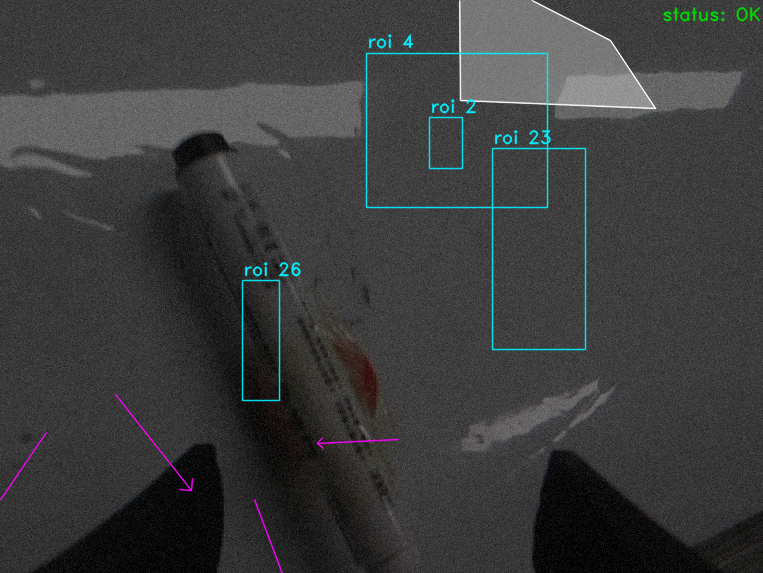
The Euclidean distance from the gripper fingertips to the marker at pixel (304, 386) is 4 cm.
